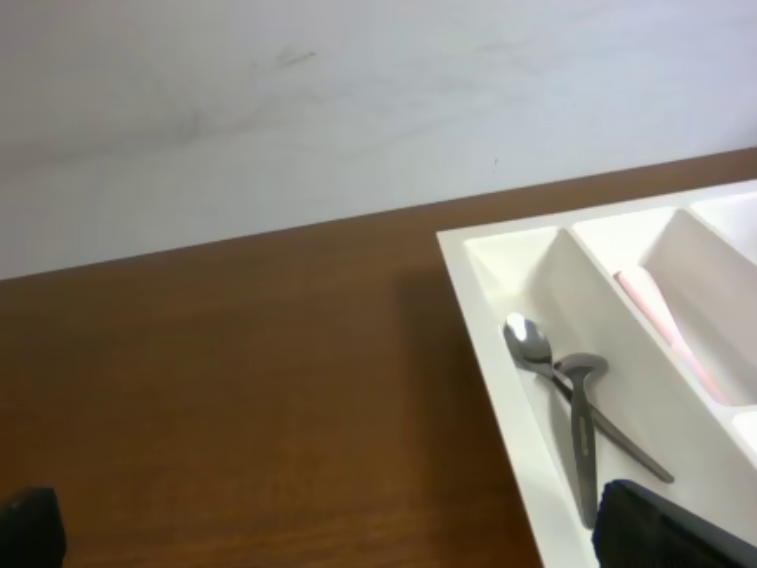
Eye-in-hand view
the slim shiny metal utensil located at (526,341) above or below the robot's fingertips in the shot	above
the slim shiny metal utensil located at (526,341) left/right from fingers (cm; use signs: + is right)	+13
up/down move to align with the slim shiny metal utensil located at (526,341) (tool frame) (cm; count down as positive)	+11
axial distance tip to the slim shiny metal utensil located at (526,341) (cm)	26
